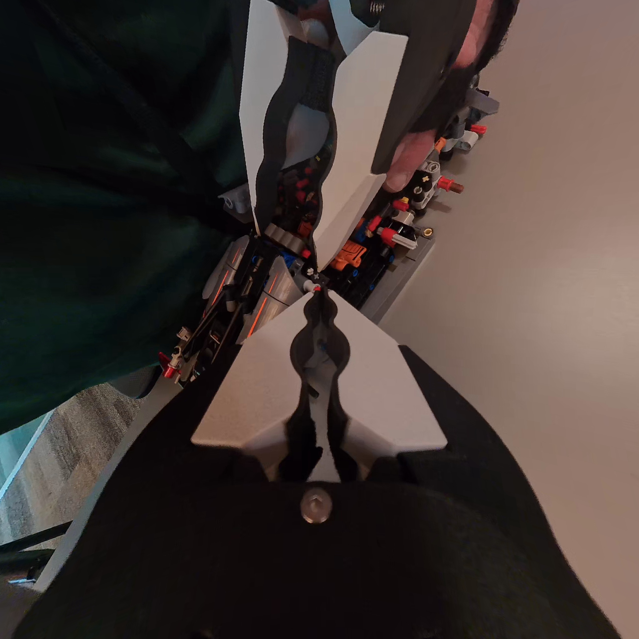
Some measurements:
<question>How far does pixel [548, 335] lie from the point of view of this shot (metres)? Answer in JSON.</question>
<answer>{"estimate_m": 0.145}</answer>
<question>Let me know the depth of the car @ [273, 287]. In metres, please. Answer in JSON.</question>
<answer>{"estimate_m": 0.151}</answer>
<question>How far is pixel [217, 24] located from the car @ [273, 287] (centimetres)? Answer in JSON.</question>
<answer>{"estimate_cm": 14.6}</answer>
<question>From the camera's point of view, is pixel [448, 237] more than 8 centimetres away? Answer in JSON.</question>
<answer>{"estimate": true}</answer>
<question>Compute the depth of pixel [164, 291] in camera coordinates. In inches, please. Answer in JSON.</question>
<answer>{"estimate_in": 7.1}</answer>
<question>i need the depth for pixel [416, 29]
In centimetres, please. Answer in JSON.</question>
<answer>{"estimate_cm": 8.4}</answer>
